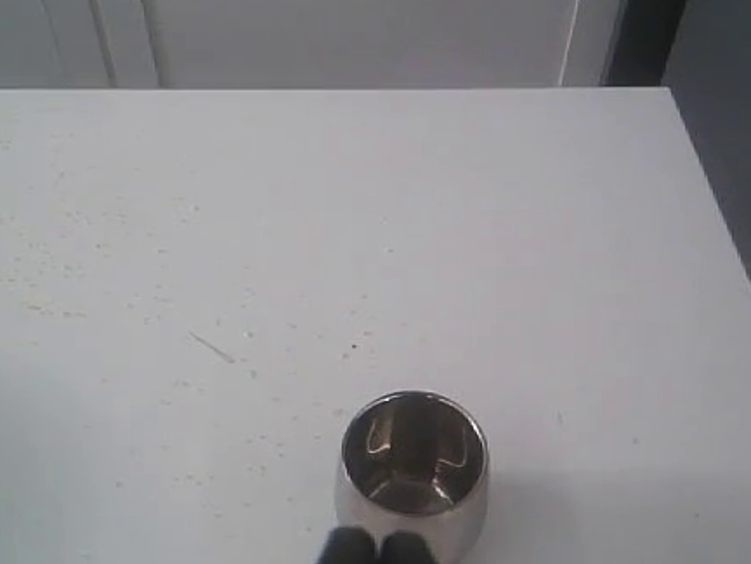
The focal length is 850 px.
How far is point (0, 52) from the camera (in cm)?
90.0
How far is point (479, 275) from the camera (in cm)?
55.6
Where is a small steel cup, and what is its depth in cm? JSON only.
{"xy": [411, 472], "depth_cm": 44.2}
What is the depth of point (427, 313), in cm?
53.6
